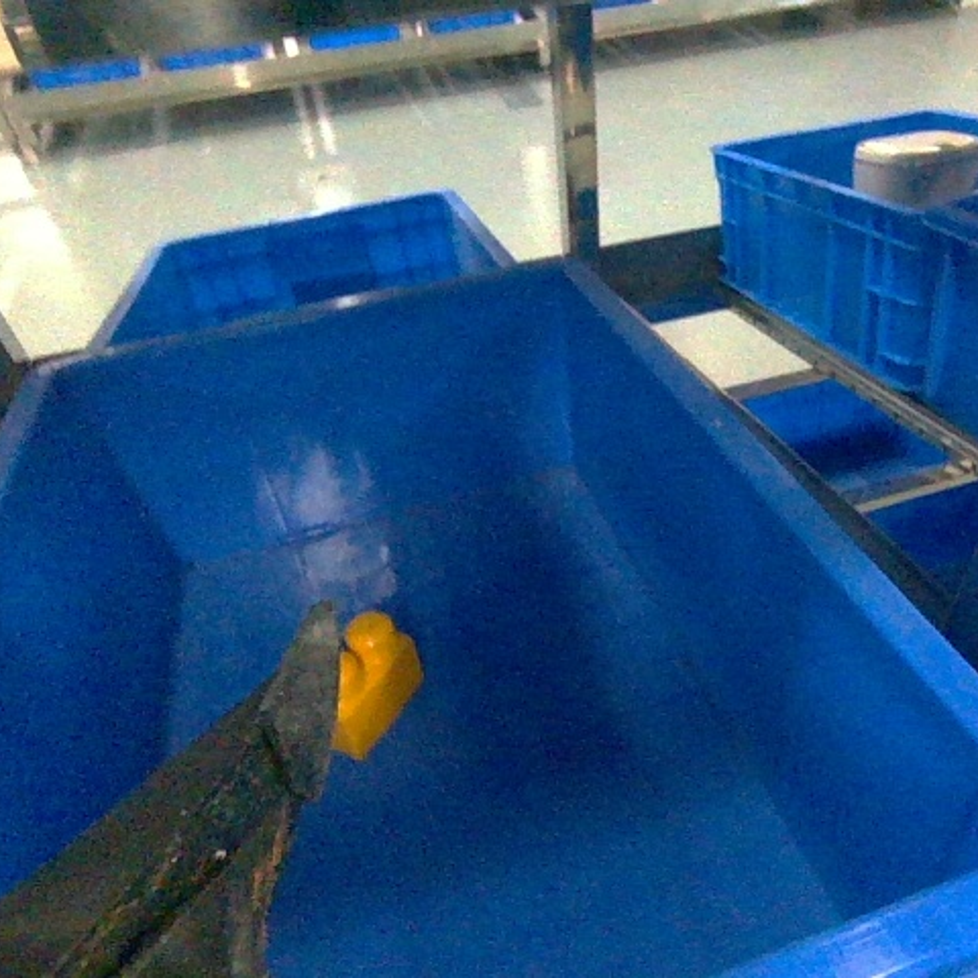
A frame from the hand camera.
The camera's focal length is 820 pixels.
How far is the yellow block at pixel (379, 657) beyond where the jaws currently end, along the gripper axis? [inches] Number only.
11.1

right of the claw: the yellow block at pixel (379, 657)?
No.

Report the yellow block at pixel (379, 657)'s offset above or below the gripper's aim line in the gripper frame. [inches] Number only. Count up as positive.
-9.4

